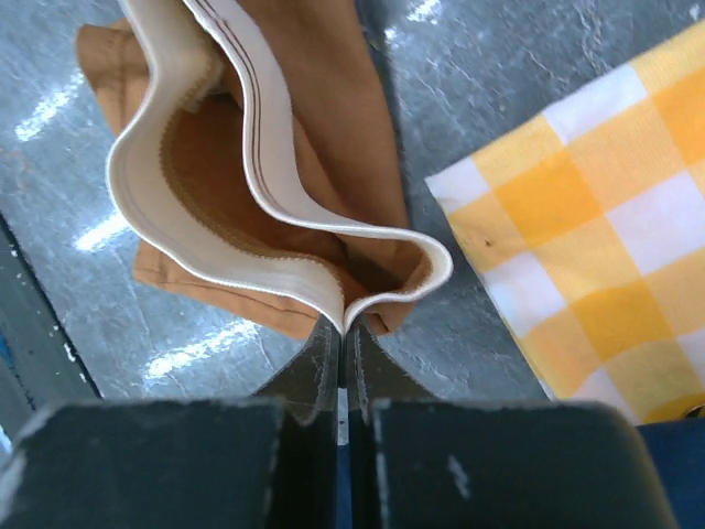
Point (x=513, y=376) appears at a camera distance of 179mm.
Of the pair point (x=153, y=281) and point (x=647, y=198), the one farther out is point (x=153, y=281).
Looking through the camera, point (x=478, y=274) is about 160mm away.
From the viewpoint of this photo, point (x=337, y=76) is 163mm away.
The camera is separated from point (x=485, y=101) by 155mm.
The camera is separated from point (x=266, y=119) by 145mm.
